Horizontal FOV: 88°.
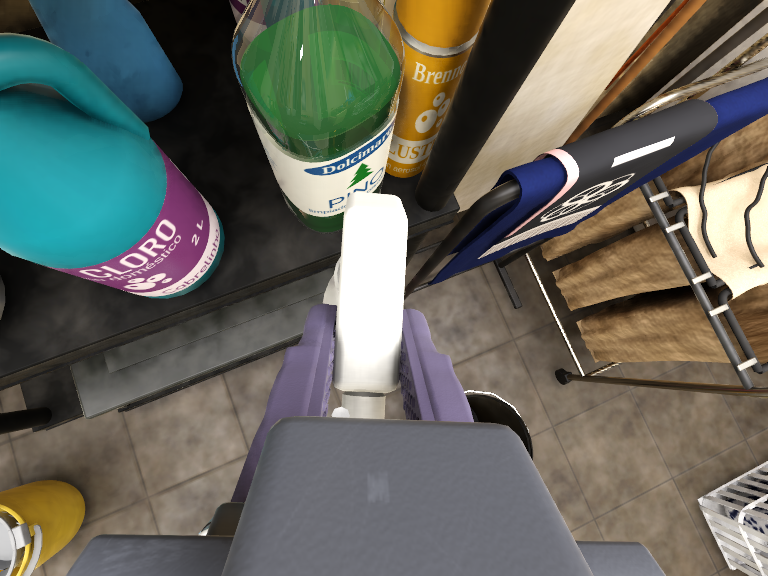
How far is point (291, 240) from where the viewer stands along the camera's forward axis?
1.491ft

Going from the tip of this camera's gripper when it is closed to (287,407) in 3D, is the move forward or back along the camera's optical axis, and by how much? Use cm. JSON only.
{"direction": "back", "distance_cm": 6.9}

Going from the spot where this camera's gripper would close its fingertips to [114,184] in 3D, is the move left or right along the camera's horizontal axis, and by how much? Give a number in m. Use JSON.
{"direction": "left", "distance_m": 0.163}

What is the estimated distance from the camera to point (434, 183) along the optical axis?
40.9 centimetres

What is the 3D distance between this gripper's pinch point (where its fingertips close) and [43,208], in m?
0.21

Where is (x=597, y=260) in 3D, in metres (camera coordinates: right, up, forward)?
(0.579, 0.075, 1.071)

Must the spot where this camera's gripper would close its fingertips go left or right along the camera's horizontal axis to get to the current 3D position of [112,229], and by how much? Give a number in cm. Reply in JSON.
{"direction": "left", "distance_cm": 17.2}

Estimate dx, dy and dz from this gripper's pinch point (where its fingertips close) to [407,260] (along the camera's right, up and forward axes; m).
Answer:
(0.050, 0.065, 0.547)

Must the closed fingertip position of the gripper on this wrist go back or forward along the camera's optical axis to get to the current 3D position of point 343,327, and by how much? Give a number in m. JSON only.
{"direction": "back", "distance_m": 0.029}

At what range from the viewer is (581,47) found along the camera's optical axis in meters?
0.69

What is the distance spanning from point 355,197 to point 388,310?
5.0cm

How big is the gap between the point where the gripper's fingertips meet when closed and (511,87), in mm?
196

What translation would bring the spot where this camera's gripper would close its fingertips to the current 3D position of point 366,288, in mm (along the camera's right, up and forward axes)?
(1, 15, -27)

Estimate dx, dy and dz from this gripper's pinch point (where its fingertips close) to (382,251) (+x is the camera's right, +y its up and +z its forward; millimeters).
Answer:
(7, 29, -26)

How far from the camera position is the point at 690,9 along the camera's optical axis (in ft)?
2.25

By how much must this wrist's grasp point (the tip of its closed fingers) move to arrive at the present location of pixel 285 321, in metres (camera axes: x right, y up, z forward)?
(-0.159, -0.041, 0.500)

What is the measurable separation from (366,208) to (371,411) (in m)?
0.07

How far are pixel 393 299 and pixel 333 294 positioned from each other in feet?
0.38

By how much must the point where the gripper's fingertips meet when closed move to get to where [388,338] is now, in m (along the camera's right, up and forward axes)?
(0.009, -0.002, -0.028)

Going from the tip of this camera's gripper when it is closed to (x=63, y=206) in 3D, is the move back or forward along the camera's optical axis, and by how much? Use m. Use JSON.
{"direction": "forward", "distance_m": 0.066}
